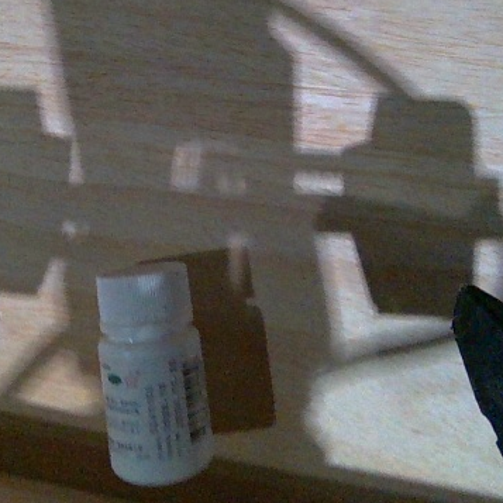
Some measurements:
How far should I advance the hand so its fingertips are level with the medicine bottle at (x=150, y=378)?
28 mm.

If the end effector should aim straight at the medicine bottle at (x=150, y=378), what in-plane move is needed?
15 mm to the left, then 51 mm down.

